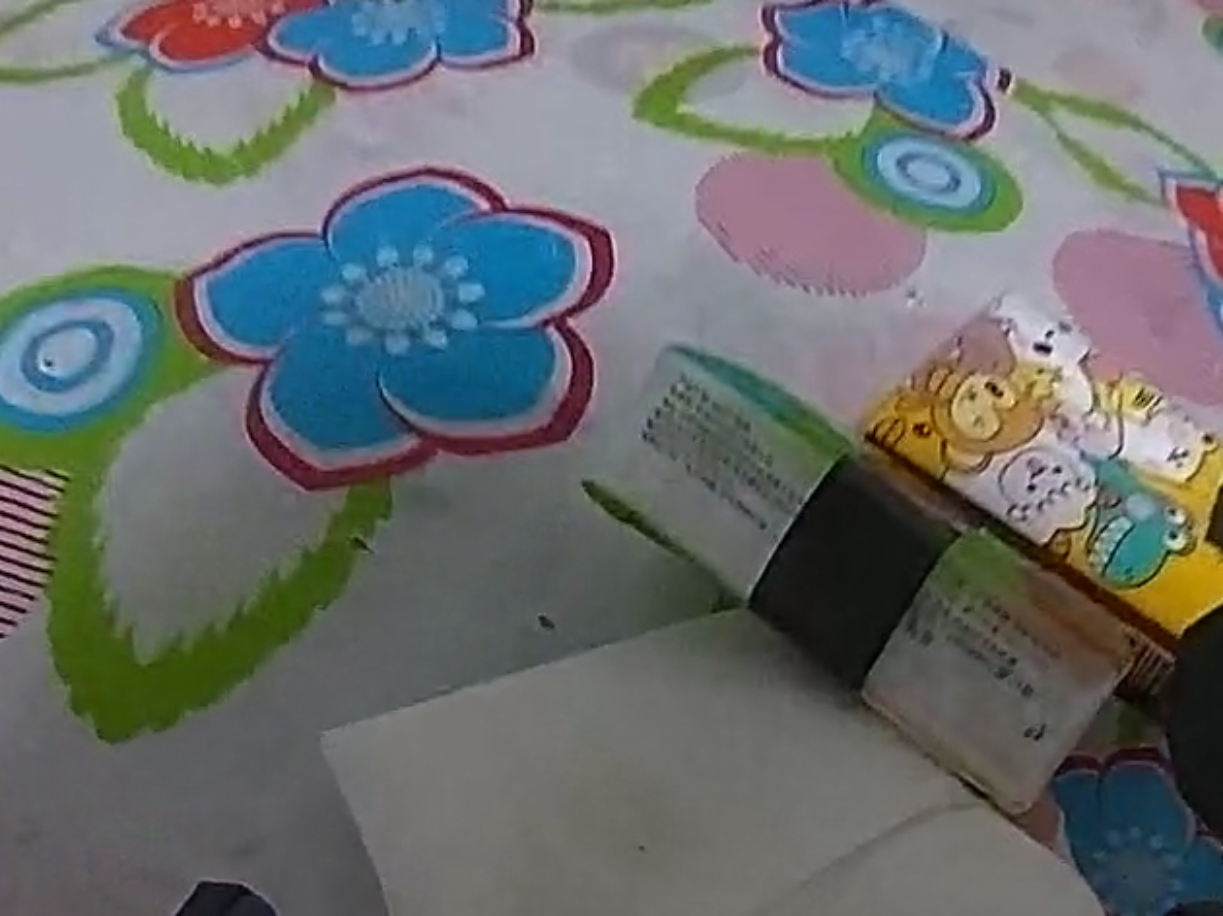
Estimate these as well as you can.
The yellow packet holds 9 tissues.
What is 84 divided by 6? 14
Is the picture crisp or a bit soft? A bit soft and grainy
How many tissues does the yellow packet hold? 9 tissues
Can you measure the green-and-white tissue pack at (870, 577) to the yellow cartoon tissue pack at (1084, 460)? 6.7 centimetres.
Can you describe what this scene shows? A white cloth printed with large flowers and green leaf outlines covers the surface. On the right, a yellow packet with cartoon pictures lies beside a pale item with a dark band around its middle. A plain off-white sheet or flat item sits at the bottom.
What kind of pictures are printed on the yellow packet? Cartoon animals
